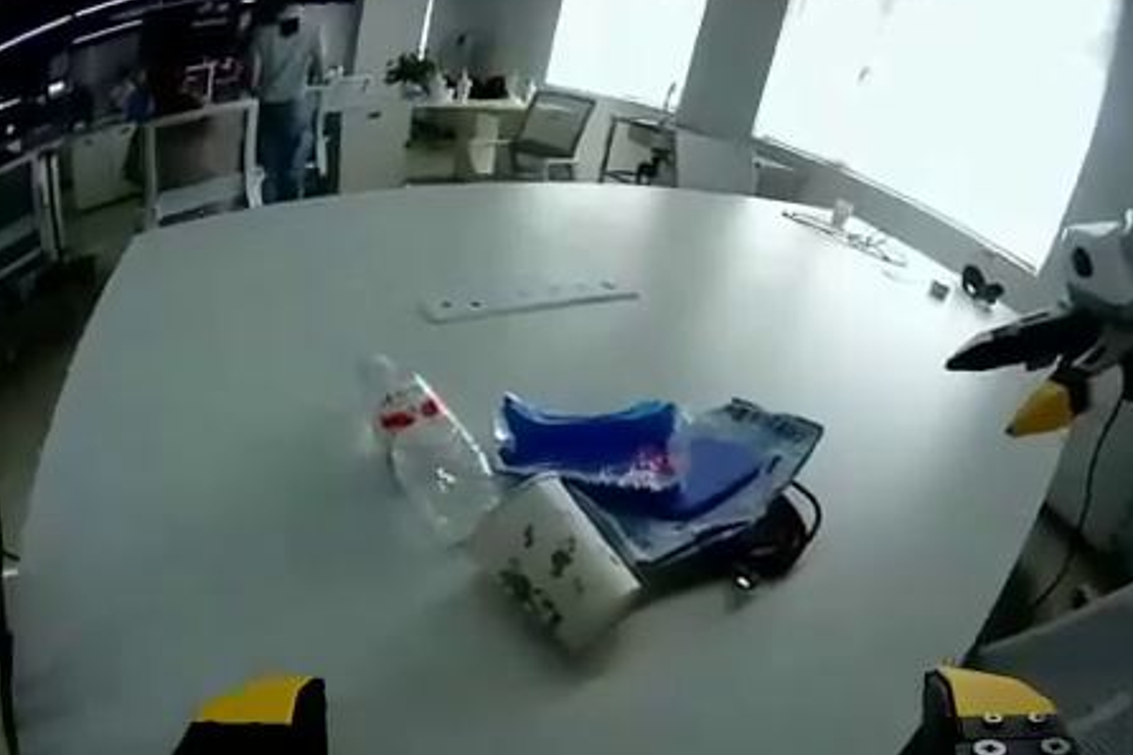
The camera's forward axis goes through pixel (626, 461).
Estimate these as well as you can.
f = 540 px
What translation vector, in m, points from the camera to the white power strip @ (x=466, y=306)? Axes: x right, y down, z forward.
(-0.181, -0.162, 0.580)
Give three numbers, x, y, z, in m: the position of the paper cup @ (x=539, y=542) relative to the camera, with axes x right, y down, z forward.
(-0.045, 0.050, 0.276)
